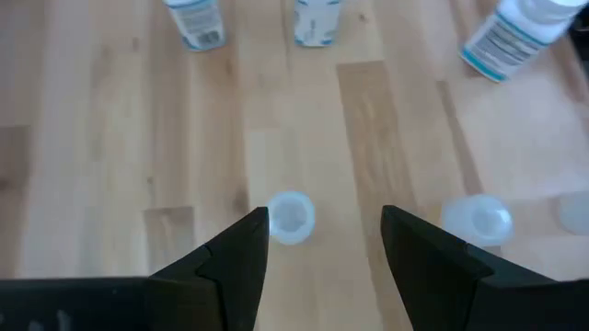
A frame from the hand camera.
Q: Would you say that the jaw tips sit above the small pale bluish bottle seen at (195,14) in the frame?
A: No.
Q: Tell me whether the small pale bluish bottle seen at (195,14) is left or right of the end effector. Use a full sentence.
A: In the photo, the small pale bluish bottle seen at (195,14) is found to the left of the gripper.
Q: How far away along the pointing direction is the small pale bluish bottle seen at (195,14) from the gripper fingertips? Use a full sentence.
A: Along the tool axis, the small pale bluish bottle seen at (195,14) sits beyond the tool tip by 16.1 cm.
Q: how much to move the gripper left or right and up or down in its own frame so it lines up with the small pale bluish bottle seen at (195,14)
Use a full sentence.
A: The sideways and vertical offset from the gripper's axis to the small pale bluish bottle seen at (195,14) is 9.0 cm to the left and 9.0 cm up.
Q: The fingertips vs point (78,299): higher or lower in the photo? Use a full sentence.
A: The fingertips are higher in the photo.
